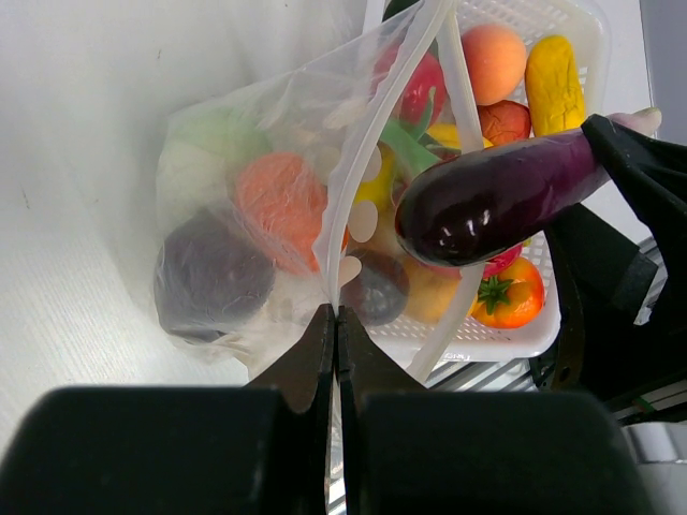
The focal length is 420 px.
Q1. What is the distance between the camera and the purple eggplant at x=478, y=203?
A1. 17 cm

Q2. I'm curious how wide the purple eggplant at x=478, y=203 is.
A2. 4 cm

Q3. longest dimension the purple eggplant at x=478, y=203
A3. 10 cm

